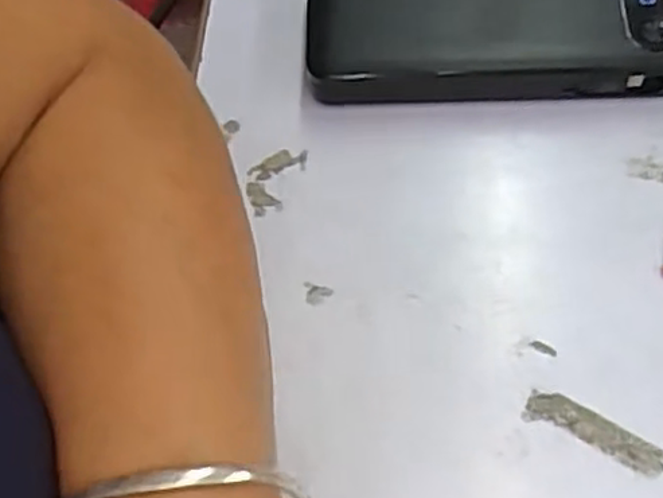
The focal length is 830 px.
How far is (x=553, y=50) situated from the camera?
323 mm

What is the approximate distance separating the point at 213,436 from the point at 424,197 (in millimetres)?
134

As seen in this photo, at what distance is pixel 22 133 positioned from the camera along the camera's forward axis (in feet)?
0.871

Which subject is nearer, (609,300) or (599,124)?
(609,300)

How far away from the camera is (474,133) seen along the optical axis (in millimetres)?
340

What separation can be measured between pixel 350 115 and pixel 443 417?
0.131m

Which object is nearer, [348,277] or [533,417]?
[533,417]

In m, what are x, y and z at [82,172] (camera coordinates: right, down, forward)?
(-0.074, -0.023, 0.265)

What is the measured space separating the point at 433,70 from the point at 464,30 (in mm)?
21

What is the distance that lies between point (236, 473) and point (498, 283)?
0.409 feet

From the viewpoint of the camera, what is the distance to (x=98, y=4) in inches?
11.34

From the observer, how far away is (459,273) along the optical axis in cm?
31.4

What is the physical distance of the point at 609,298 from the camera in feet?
1.000

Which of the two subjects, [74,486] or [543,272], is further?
[543,272]

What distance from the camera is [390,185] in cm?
33.3

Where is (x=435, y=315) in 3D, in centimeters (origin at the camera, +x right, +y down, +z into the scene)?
(3.9, 2.5, 30.8)

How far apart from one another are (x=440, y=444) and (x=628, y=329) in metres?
0.083

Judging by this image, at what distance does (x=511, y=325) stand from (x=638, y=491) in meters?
0.073

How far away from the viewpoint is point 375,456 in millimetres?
290

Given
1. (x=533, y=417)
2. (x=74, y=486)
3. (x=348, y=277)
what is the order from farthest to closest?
(x=348, y=277) > (x=533, y=417) > (x=74, y=486)

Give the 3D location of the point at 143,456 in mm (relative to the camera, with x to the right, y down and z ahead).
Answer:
(-50, 57, 237)

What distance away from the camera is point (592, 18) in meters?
0.329

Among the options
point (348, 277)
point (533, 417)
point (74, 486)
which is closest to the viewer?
point (74, 486)
